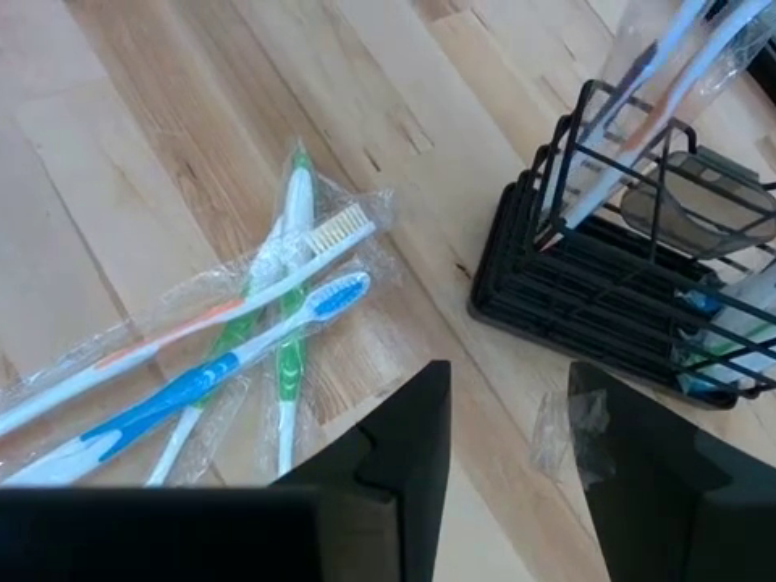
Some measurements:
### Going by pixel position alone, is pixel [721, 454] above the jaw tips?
No

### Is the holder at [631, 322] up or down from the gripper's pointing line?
down

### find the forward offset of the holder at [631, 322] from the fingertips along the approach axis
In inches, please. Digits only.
5.6

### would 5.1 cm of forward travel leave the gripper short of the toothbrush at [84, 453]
Yes

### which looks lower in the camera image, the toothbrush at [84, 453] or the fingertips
The toothbrush at [84, 453]

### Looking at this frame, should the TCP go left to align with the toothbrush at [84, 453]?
Yes

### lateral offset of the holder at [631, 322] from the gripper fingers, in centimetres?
right: 7.3

